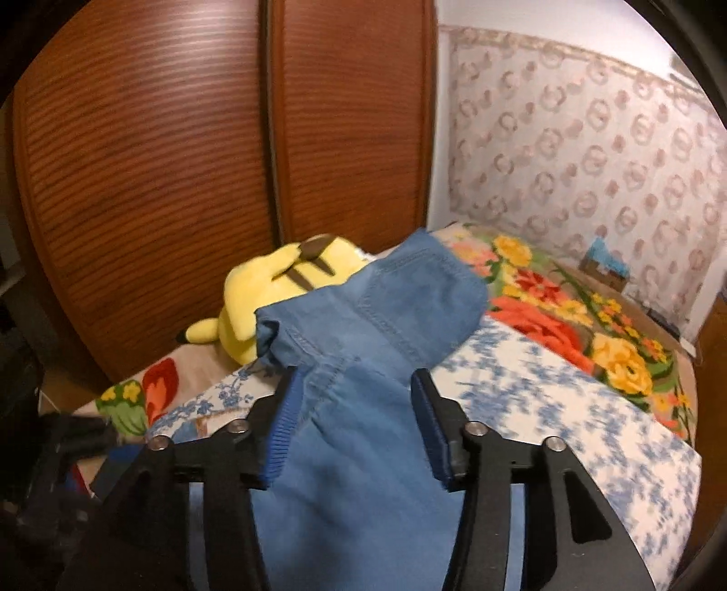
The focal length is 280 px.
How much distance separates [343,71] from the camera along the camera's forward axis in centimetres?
64.5

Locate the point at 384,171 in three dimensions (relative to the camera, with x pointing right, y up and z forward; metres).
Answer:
(0.108, 0.486, 0.976)

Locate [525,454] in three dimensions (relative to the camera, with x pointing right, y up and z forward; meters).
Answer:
(0.051, -0.046, 0.063)

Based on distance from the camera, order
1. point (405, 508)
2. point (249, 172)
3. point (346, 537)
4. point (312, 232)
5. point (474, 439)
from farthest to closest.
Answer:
point (312, 232) > point (249, 172) > point (405, 508) > point (346, 537) > point (474, 439)

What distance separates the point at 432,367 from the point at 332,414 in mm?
145

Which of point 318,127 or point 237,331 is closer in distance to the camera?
point 237,331

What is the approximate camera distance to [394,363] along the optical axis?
28.6 centimetres

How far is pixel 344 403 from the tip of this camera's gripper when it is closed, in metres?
0.101

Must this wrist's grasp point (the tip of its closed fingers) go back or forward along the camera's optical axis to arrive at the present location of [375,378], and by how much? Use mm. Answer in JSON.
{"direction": "forward", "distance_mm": 101}

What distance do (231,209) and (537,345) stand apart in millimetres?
772

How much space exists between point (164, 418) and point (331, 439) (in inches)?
8.53

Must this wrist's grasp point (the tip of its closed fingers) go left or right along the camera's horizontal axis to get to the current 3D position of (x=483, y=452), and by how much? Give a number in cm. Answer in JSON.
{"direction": "right", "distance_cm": 3.5}

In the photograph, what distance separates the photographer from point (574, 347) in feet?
2.190

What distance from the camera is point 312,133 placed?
0.704 metres

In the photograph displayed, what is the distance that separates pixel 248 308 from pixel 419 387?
483 mm

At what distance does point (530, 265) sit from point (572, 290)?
22.6cm

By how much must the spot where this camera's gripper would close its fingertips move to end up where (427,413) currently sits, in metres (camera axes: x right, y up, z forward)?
(0.024, -0.004, -0.038)

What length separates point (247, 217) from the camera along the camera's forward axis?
74.0 centimetres

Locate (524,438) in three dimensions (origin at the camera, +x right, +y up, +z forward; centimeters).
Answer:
(18.5, -15.1, 23.7)

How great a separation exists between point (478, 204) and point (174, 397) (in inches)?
85.85

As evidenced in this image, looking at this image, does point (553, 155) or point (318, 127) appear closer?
point (318, 127)

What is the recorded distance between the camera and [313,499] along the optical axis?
172 mm

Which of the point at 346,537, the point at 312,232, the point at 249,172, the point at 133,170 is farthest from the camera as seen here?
the point at 312,232

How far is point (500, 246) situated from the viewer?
1.143 m

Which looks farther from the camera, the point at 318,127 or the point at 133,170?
the point at 318,127

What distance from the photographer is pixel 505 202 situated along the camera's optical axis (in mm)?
1750

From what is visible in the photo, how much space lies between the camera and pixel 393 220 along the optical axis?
1.145m
